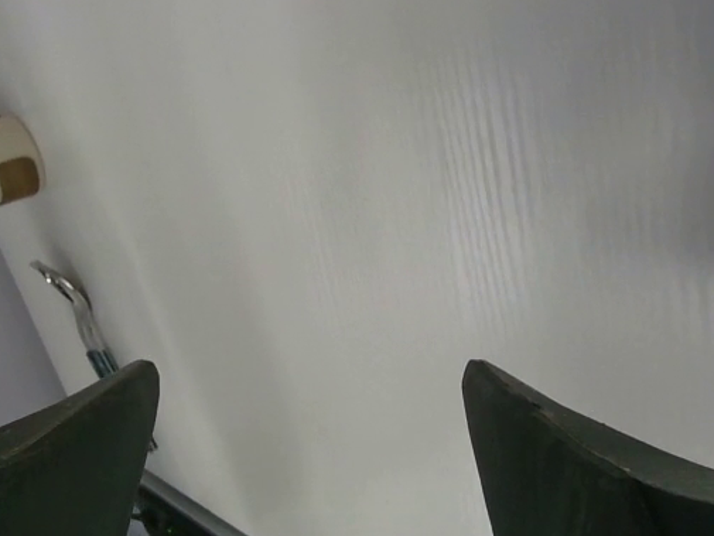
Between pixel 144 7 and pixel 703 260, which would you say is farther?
pixel 144 7

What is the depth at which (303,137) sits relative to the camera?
0.769ft

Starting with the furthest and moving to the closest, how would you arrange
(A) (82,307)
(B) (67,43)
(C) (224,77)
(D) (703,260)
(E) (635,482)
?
1. (A) (82,307)
2. (B) (67,43)
3. (C) (224,77)
4. (D) (703,260)
5. (E) (635,482)

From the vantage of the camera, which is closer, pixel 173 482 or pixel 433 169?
pixel 433 169

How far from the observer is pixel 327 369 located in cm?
28.9

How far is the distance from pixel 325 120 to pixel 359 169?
0.024m

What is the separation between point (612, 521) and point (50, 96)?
418 millimetres

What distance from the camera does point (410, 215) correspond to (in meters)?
0.214

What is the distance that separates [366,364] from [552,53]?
15.9 centimetres

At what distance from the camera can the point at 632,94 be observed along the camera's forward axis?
15.1 cm

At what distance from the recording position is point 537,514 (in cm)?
10.0

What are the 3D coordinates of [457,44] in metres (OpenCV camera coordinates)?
(0.031, -0.069, 0.176)

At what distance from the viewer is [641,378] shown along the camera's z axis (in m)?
0.181

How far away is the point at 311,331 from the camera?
0.285 meters

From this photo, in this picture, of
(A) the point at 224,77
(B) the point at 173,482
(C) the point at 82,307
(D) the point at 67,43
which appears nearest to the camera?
(A) the point at 224,77

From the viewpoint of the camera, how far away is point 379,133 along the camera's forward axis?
209 mm

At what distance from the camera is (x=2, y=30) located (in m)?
0.385

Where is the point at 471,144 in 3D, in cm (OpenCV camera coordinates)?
(3.7, -4.0, 18.7)

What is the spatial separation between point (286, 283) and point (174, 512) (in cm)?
40.0

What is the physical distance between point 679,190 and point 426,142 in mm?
80

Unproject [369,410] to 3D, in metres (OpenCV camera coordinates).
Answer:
(0.006, 0.073, 0.279)

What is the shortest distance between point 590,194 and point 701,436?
0.083m

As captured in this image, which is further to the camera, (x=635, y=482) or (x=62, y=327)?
(x=62, y=327)
